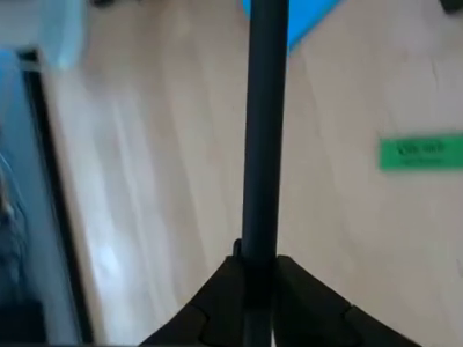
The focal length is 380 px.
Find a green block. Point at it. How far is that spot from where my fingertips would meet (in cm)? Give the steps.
Where the fingertips would meet: pixel (253, 277), depth ≈ 11.0 cm
Green block: pixel (430, 152), depth ≈ 21.9 cm
Ahead = object depth - fingertip depth = 21.9 - 11.0 = 10.9 cm
Right of the fingertips ≈ 11.4 cm
Down from the fingertips ≈ -5.4 cm
Distance = √(ahead² + right² + down²) = √(10.9² + 11.4² + (-5.4)²) = 16.7 cm
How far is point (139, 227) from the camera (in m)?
0.41
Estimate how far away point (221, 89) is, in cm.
31.8
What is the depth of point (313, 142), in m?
0.27
